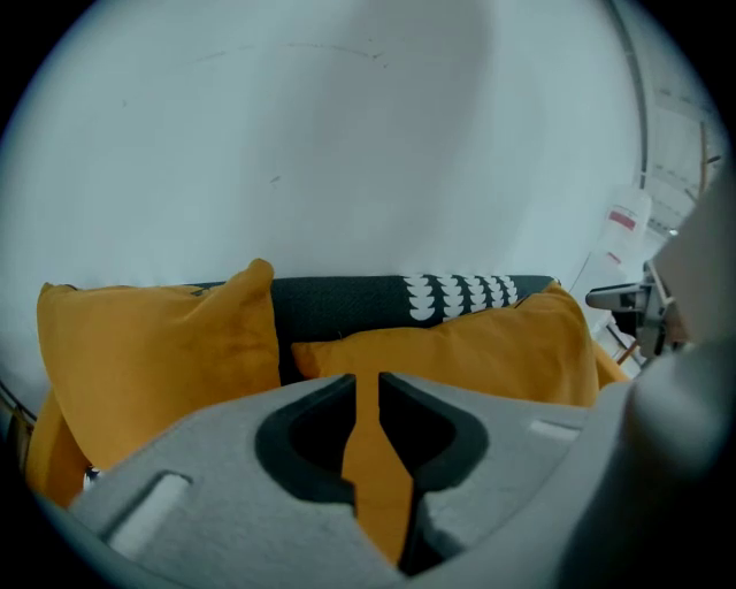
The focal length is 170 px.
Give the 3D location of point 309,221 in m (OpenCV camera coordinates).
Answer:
(-0.072, -0.086, 0.201)

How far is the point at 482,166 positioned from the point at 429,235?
145 mm

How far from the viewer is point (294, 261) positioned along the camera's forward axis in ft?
0.73

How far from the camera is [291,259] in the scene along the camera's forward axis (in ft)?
0.72

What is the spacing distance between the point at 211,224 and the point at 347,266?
191mm

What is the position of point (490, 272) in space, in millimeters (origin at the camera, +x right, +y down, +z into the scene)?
(278, -43, 347)

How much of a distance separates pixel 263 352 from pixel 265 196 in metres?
0.17

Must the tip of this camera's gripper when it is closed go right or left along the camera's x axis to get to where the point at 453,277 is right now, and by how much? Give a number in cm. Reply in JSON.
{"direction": "right", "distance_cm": 14.6}

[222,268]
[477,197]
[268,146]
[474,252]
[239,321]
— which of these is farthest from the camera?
[474,252]

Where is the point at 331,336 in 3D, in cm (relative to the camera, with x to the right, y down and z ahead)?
(-4.7, 5.9, 21.7)

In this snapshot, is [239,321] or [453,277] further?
[453,277]

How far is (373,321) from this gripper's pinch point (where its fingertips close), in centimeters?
12.5

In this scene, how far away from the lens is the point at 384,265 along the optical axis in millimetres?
264

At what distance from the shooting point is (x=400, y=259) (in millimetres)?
267

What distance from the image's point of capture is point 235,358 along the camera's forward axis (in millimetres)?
111

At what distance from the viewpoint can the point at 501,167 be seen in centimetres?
21.4

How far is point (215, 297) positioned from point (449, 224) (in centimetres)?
30.7

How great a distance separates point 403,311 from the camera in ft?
0.81

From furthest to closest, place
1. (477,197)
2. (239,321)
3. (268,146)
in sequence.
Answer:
(477,197), (268,146), (239,321)

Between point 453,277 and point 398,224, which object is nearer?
point 398,224

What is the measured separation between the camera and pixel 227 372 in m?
0.10

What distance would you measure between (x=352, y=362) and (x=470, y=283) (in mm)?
259

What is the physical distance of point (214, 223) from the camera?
0.17 metres

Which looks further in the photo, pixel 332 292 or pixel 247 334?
pixel 332 292

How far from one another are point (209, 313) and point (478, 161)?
0.37 metres

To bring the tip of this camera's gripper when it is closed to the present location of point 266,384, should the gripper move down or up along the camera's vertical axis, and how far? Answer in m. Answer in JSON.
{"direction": "down", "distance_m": 0.028}

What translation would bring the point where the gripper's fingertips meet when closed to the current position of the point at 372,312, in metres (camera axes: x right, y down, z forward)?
(-0.003, -0.024, 0.125)
